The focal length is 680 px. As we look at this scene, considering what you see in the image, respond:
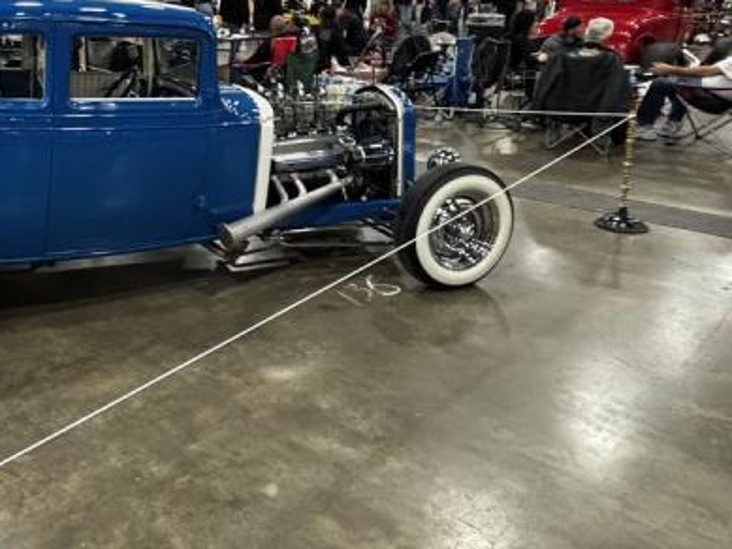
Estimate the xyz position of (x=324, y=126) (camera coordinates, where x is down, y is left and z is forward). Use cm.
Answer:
(-97, 30, 444)

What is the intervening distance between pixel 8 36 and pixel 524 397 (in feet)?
9.08

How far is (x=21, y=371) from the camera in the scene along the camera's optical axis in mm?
2935

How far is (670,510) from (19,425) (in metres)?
2.30

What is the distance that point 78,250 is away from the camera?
3.20 meters

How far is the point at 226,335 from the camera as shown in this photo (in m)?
3.51

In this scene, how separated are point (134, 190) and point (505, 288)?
2.26 metres

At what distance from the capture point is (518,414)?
10.6 feet

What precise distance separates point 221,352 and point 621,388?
1.73m

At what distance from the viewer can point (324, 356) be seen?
11.3 feet

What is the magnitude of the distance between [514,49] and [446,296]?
599 cm

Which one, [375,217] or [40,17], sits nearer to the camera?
[40,17]

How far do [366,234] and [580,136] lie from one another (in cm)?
399

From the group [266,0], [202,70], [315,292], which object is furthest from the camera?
[266,0]

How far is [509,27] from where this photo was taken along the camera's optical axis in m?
10.1

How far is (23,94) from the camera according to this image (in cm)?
282

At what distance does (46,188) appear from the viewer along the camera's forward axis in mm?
2957

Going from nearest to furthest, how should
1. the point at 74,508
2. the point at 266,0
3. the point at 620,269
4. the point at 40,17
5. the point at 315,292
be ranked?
the point at 74,508, the point at 40,17, the point at 315,292, the point at 620,269, the point at 266,0

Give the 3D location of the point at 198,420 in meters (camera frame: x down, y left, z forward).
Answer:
(0.57, 0.70, 2.82)

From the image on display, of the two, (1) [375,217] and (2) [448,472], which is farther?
(1) [375,217]

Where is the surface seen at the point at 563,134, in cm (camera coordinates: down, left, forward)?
(-158, -192, 801)

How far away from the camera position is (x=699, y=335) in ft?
13.4

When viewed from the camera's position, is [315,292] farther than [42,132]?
Yes
